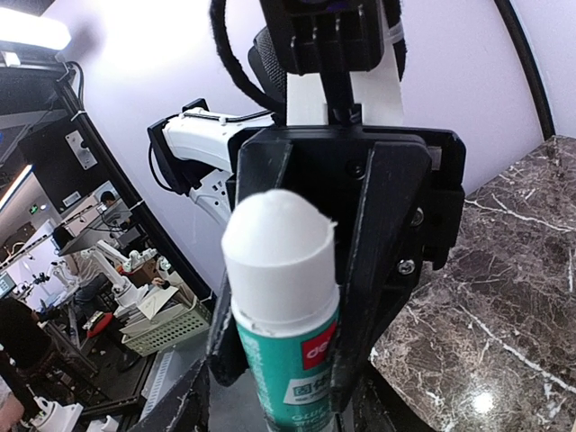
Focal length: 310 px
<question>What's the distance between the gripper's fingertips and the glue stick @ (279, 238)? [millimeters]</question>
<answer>64 mm in a straight line.</answer>
